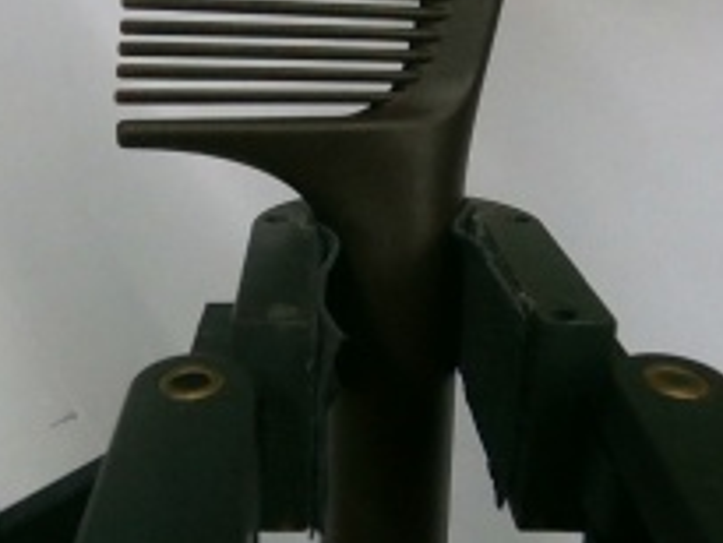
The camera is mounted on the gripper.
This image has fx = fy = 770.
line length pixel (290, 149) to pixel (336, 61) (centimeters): 1.2
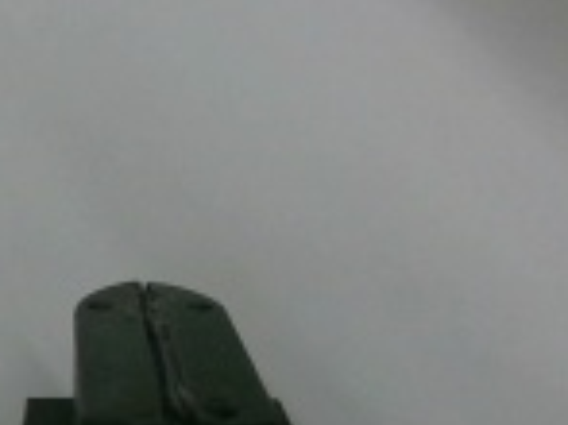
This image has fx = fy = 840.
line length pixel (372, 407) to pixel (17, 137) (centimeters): 7.2
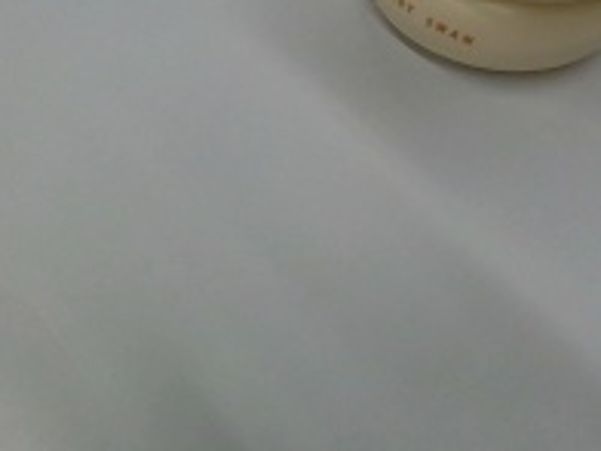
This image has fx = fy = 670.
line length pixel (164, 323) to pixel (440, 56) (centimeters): 14.3
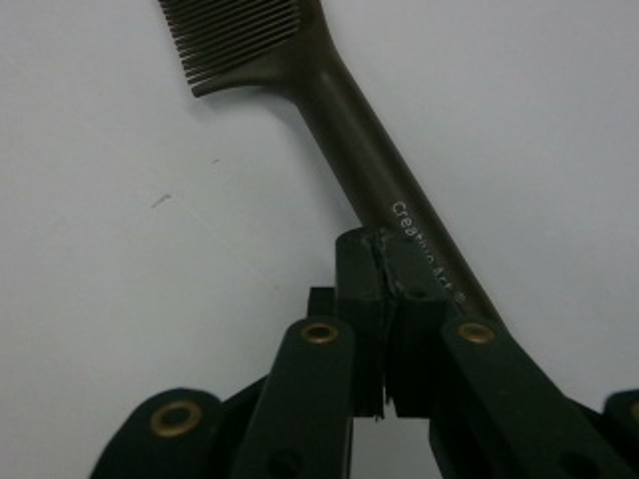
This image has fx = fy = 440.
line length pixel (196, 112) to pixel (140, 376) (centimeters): 7.8
